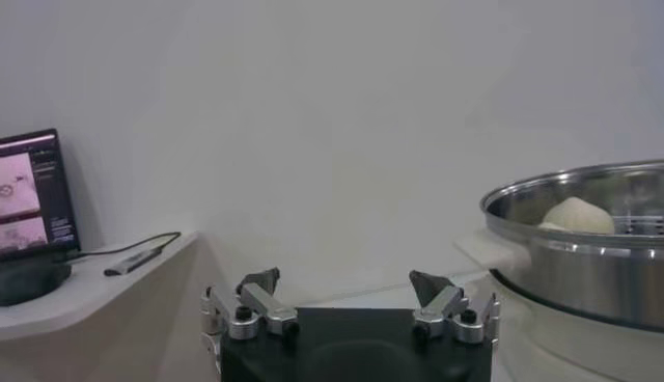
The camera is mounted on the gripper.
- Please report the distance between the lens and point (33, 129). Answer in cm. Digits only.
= 69.3
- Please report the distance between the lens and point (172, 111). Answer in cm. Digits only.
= 67.9
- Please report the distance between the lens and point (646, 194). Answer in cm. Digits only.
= 42.8
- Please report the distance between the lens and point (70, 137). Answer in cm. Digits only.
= 69.3
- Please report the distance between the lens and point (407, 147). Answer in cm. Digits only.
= 67.1
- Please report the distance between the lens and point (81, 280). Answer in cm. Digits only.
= 49.3
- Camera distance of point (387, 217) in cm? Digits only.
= 69.2
